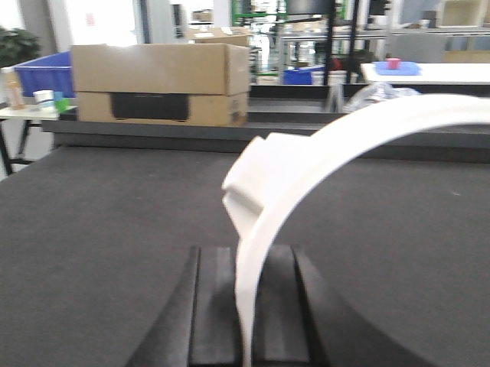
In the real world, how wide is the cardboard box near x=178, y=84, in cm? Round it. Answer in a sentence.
Side to side, the width of the cardboard box near x=178, y=84 is about 21 centimetres.
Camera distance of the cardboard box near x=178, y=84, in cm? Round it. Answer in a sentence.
Seen from the camera, the cardboard box near x=178, y=84 lies at a depth of 102 centimetres.
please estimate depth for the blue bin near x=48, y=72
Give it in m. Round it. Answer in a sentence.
The z-distance from the camera to the blue bin near x=48, y=72 is 1.71 metres.
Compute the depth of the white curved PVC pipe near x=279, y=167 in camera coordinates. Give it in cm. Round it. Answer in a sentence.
From where the picture was taken, the white curved PVC pipe near x=279, y=167 is about 10 centimetres away.
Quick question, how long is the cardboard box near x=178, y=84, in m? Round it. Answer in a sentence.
Measured along its longest side, the cardboard box near x=178, y=84 is about 0.50 metres.
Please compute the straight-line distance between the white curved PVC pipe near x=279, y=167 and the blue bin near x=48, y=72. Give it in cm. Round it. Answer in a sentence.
In the real scene, the white curved PVC pipe near x=279, y=167 and the blue bin near x=48, y=72 are separated by 190 centimetres, point to point.
